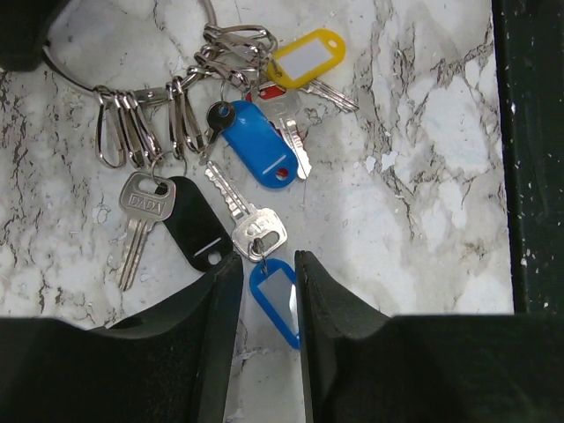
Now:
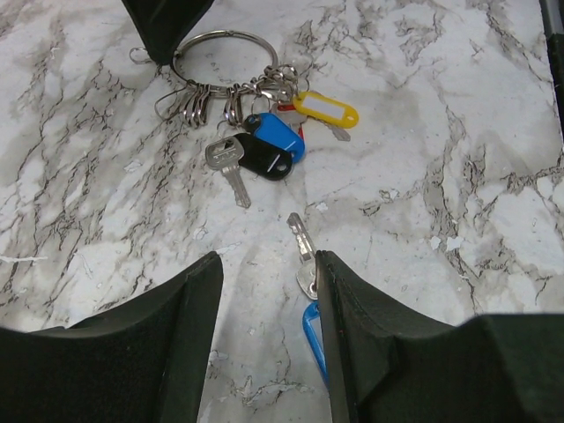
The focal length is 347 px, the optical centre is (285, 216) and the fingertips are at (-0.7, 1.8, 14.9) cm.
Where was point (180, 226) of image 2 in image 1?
[71, 211]
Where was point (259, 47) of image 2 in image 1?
out of view
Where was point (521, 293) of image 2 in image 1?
[450, 201]
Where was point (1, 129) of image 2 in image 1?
out of view
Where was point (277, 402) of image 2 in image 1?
[242, 370]
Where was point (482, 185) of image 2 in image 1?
[413, 81]
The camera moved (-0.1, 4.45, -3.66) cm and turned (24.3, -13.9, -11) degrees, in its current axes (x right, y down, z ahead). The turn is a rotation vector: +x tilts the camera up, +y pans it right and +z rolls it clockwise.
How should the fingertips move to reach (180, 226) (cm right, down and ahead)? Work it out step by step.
In image 1: (71, 211)
Lens distortion: small
Without the rotation = (71, 211) rotated by (-24.3, 13.9, 11) degrees = (156, 325)
Parallax in y = 325 - 226 = 99 px
Pixels from centre = 325 - 216 = 109 px
Depth = (focal length · move down - pixels from centre · move ahead) / parallax = (347 · 4.45 - 109 · (-3.66)) / 99 = (1544.15 - (-398.94)) / 99 = 1943.09 / 99 = 19.6 cm
Right of the camera = (x - centre x) · depth / focal length = (180 - 285) · 19.6 / 347 = -5.9 cm
Down from the camera = (y - centre y) · depth / focal length = (226 - 216) · 19.6 / 347 = 0.6 cm
Offset = (right, down, depth) - fingertips = (-5.9, 0.6, 19.6) - (-0.7, 1.8, 14.9) = (-5.2, -1.2, 4.7) cm
Between the fingers? no
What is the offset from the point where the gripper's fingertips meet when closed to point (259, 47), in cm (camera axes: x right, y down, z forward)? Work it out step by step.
In image 1: out of view, so can't triangulate
Depth ≈ 28.8 cm
Right of the camera ≈ -2.2 cm
Down from the camera ≈ -14.2 cm
Offset = (right, down, depth) - fingertips = (-2.2, -14.2, 28.8) - (-0.7, 1.8, 14.9) = (-1.5, -16.0, 13.9) cm
Between the fingers? no
